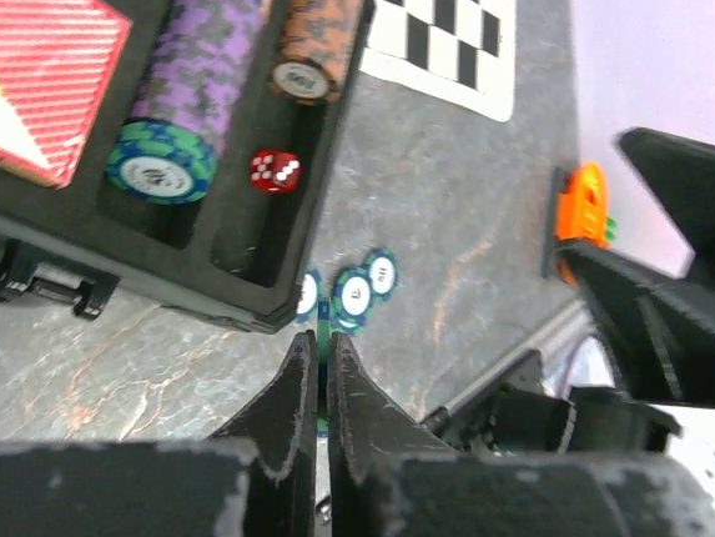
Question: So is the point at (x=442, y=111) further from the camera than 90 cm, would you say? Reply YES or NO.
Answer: NO

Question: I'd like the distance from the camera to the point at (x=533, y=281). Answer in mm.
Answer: Maybe 600 mm.

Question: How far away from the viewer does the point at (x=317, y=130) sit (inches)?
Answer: I'd say 11.0 in.

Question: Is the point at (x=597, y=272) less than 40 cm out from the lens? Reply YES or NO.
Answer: YES

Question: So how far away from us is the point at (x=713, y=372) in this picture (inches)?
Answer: Roughly 8.6 in.

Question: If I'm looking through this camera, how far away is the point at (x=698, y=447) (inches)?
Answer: 17.3 in, roughly.

